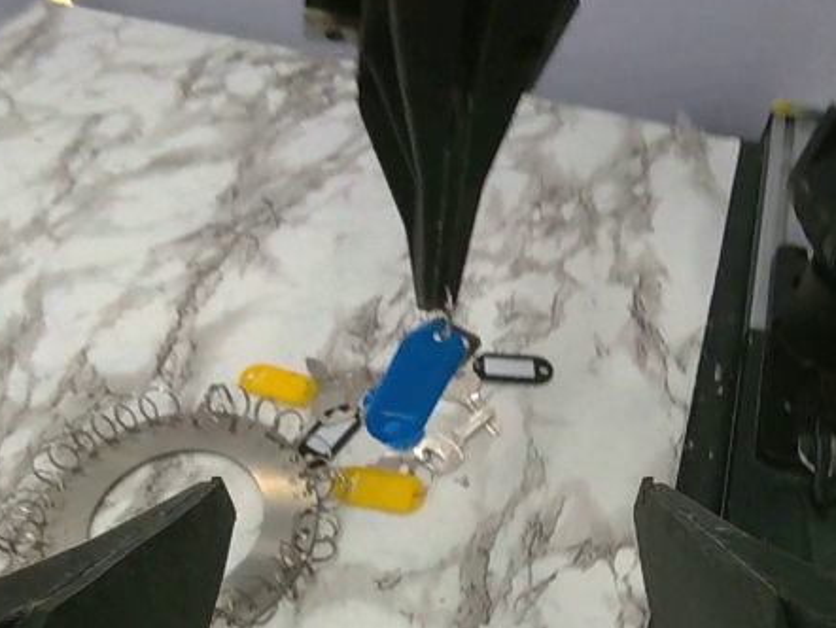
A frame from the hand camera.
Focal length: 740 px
Using a camera frame where z increases straight out from the lens, is the z value of the black-tagged key seen at 492,367 smaller than that of the blue tag seen at 430,354? Return JSON.
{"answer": "no"}

If pixel size alone were used to judge real size, would that method overestimate or underestimate the blue tag seen at 430,354 relative to the black-tagged key seen at 492,367? Return JSON.
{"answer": "overestimate"}

